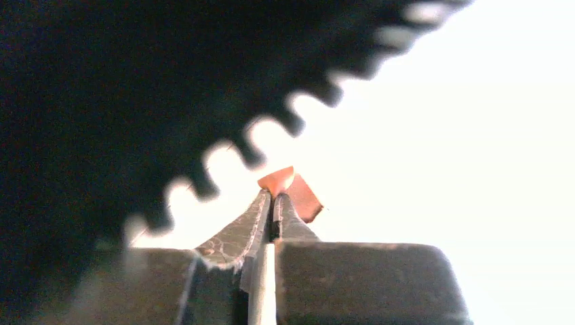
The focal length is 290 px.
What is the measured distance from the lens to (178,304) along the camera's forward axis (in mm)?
34

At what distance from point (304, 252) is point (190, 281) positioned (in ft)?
0.05

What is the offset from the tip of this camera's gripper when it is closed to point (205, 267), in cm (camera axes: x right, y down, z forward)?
(-0.6, -0.2, -10.7)

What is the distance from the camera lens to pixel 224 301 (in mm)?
55

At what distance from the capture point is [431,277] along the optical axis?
0.103 ft

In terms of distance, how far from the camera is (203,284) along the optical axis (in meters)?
0.04

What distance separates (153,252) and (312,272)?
1.9 cm

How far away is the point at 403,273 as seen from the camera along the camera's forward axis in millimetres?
32

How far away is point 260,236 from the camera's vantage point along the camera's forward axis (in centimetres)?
9.0

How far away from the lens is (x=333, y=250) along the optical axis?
34 mm

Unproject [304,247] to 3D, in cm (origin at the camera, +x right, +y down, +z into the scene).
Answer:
(0.2, 1.0, 3.4)

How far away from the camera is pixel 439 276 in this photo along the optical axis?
1.25 inches

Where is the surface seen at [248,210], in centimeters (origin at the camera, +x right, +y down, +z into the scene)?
(-1.4, 1.9, 11.1)

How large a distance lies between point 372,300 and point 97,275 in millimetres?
30

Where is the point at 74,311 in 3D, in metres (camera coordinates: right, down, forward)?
(-0.022, 0.016, 0.030)

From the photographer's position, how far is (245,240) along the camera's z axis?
8.2 centimetres

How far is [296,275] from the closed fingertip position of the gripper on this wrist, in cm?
11.8
